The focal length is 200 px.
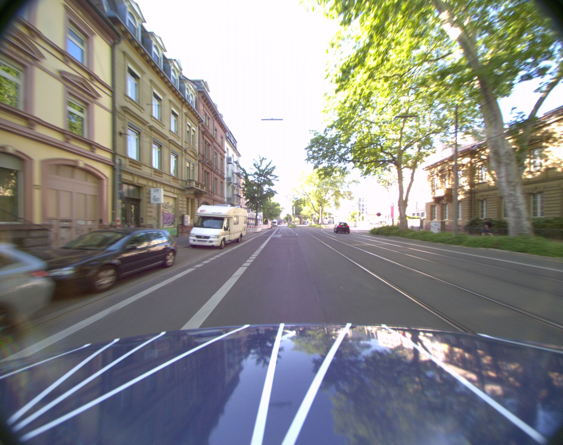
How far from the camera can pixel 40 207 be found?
818 centimetres

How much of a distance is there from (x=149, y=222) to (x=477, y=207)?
34.5 meters

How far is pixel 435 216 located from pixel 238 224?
3152 centimetres

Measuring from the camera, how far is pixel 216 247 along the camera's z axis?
456 inches

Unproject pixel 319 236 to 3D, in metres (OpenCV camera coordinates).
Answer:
(3.88, 1.20, 20.86)

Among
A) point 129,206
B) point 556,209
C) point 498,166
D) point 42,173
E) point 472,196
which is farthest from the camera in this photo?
point 472,196

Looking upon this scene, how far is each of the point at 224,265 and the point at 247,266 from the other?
105 centimetres

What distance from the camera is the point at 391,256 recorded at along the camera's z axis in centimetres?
892

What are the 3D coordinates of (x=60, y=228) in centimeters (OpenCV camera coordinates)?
(-1030, 19, 918)

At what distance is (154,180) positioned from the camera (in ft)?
48.2

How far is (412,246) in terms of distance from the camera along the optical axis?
41.5 ft

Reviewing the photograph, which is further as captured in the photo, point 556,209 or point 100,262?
point 556,209

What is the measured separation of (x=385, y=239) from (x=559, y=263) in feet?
32.4

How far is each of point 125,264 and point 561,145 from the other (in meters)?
30.4

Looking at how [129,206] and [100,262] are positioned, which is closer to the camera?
[100,262]

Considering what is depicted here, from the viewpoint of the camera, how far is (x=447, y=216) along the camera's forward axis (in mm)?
28077

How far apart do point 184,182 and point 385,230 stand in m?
22.1

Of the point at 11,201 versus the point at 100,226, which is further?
the point at 100,226

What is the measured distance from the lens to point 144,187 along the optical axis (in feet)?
45.8

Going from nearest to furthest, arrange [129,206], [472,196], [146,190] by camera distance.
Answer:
[129,206]
[146,190]
[472,196]

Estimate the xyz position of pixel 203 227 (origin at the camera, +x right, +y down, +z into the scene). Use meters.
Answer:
(-5.35, 0.17, 13.39)

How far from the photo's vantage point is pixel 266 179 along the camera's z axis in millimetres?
39281

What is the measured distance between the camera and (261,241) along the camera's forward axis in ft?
56.0
